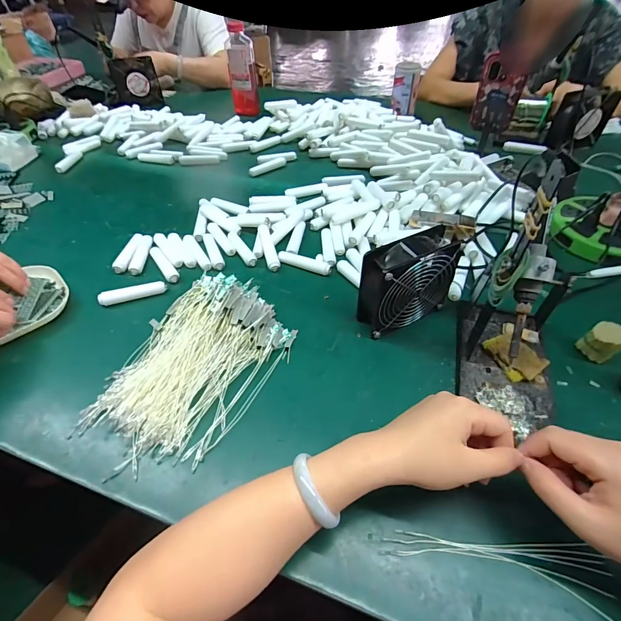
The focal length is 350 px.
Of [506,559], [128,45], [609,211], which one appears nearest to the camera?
[506,559]

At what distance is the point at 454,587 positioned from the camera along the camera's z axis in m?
0.285

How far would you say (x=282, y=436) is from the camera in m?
0.374

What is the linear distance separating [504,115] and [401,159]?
247 mm

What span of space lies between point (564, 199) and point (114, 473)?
32.12 inches

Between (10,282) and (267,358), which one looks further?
(10,282)

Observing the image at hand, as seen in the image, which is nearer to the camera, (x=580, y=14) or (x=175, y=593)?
(x=175, y=593)

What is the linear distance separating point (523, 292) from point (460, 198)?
14.53 inches

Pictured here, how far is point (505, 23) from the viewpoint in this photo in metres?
0.975

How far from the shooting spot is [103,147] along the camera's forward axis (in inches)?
35.08

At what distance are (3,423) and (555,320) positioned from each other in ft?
2.249

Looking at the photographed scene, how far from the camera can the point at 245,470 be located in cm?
34.9

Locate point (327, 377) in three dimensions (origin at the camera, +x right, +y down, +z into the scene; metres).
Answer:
(0.020, 0.082, 0.421)

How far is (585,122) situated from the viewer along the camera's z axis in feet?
2.473

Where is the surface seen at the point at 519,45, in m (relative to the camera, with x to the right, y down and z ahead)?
(0.636, -0.808, 1.057)

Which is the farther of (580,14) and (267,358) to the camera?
(580,14)

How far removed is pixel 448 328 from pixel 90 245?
0.613 meters

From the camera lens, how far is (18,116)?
93.8cm

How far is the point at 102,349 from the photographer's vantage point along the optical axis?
457mm

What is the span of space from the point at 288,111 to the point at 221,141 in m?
0.213

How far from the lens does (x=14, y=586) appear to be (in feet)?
3.033

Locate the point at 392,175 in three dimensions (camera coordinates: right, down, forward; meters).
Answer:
(0.172, -0.285, 0.731)

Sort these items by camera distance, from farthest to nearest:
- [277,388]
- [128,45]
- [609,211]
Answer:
[128,45]
[609,211]
[277,388]
